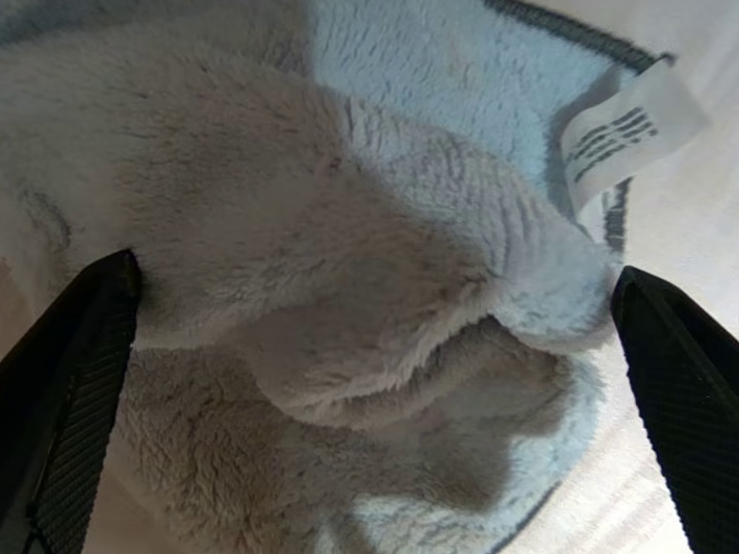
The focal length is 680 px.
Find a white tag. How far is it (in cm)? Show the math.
Position in the image: (622, 131)
Edge pixels: (563, 171), (683, 81)
Span in the image = √((683 − 563)² + (171 − 81)²) = 150 px
Physical span ≈ 3.3 cm
Distance = focal length × physical span / span in the image = 680 × 3.3 / 150 = 15.0 cm
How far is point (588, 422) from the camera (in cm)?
14.4
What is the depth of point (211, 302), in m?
0.12
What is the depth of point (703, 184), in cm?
15.9
